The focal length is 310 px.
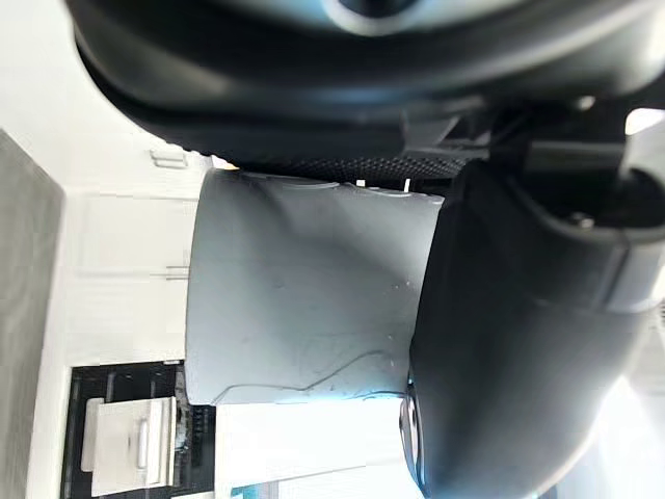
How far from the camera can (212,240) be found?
0.248ft

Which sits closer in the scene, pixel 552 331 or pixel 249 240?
pixel 552 331

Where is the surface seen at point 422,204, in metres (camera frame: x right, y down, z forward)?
(0.021, -0.016, 0.084)

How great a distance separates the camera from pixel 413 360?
69 millimetres

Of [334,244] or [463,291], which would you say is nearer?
[463,291]

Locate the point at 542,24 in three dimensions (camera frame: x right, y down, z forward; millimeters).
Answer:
(24, -29, 37)

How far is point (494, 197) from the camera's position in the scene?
0.149ft

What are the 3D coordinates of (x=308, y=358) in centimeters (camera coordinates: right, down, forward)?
(-0.9, 2.2, 7.4)

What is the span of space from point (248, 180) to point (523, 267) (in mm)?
65

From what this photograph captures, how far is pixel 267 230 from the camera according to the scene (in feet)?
0.25

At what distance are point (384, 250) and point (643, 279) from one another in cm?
4.9

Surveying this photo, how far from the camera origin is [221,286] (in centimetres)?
7.4

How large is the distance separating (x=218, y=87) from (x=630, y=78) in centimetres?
5.7

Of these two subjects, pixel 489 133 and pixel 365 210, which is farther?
pixel 365 210

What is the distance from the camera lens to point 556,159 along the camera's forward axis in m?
0.04

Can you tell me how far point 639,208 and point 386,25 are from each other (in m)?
0.04

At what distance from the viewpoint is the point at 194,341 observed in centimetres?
7.4

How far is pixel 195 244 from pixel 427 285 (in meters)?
0.06

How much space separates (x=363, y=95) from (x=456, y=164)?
29 mm

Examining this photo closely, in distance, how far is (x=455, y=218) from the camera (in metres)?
0.05

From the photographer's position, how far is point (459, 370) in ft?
0.18
